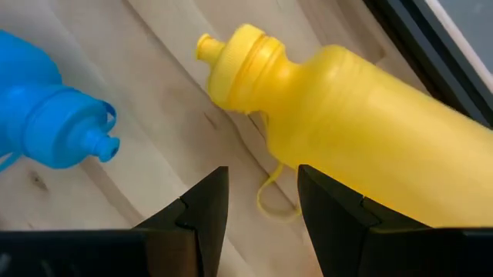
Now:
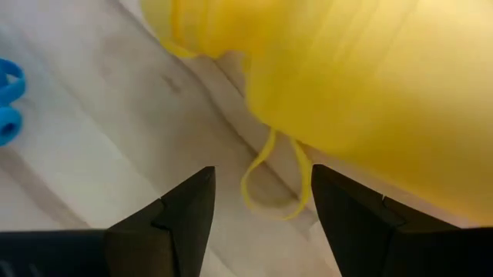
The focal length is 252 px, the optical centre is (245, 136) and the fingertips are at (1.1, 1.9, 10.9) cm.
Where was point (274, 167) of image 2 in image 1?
[280, 186]
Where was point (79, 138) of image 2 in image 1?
[145, 158]
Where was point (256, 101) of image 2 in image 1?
[274, 145]
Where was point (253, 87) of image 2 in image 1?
[272, 135]
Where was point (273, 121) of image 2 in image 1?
[284, 158]
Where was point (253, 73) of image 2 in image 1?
[273, 127]
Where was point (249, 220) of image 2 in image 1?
[260, 223]
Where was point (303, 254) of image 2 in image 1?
[298, 251]
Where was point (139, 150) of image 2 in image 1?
[185, 169]
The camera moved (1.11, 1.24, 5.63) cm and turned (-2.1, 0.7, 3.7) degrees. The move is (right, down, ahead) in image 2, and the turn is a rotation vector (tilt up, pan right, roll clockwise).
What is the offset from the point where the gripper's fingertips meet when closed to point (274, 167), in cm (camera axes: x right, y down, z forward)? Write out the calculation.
Same point in image 1: (280, 186)
Lens distortion: small
Corrected for the turn = (280, 186) rotated by (2.1, -0.7, -3.7) degrees = (279, 174)
Shift in y = 174 - 167 = 7 px, too small to triangulate
Depth by eye: about 13.6 cm
Right of the camera = (x - centre x) * depth / focal length = (274 - 245) * 13.6 / 252 = 1.6 cm
Down from the camera = (y - centre y) * depth / focal length = (167 - 136) * 13.6 / 252 = 1.7 cm
Offset = (right, down, depth) - fingertips = (1.6, 1.7, 13.6) - (1.1, 1.9, 10.9) = (0.5, -0.2, 2.7) cm
If I closed now, would that point be between the fingertips? no
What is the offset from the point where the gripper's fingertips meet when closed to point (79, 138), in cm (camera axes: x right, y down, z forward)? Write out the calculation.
Same point in image 1: (145, 158)
Lens distortion: small
Corrected for the turn = (145, 158) rotated by (2.1, -0.7, -3.7) degrees = (143, 155)
Shift in x = 143 - 79 = 64 px
Pixels from centre = 143 - 245 = -102 px
Depth = (focal length * move right - pixels from centre * move ahead) / shift = (252 * 1.11 - (-102) * 5.63) / 64 = (279.72 - (-574.26)) / 64 = 853.98 / 64 = 13.3 cm
Right of the camera = (x - centre x) * depth / focal length = (79 - 245) * 13.3 / 252 = -8.8 cm
Down from the camera = (y - centre y) * depth / focal length = (138 - 136) * 13.3 / 252 = 0.1 cm
Offset = (right, down, depth) - fingertips = (-8.8, 0.1, 13.3) - (1.1, 1.9, 10.9) = (-9.9, -1.8, 2.4) cm
If I closed now, would that point be between the fingertips? no
